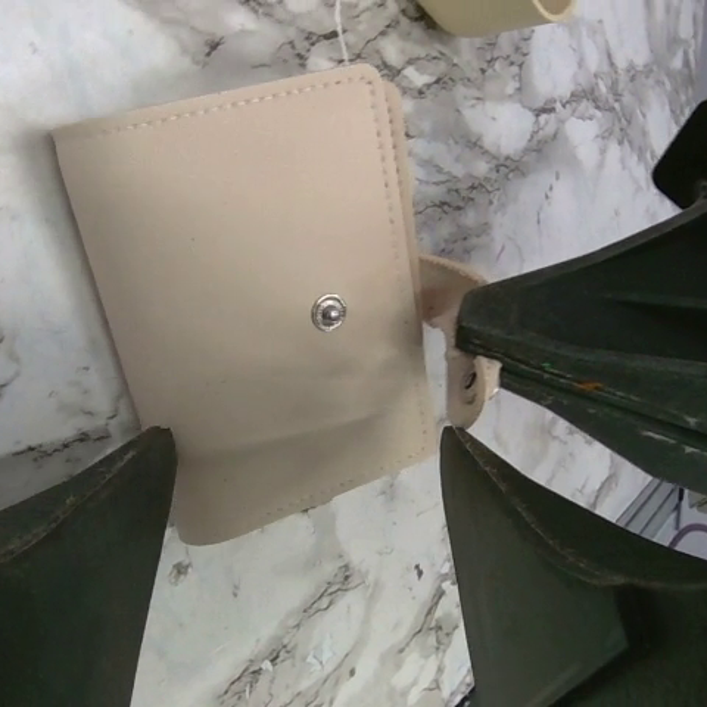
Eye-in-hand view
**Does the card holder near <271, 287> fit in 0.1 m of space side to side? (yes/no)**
Yes.

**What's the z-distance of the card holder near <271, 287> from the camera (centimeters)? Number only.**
15.1

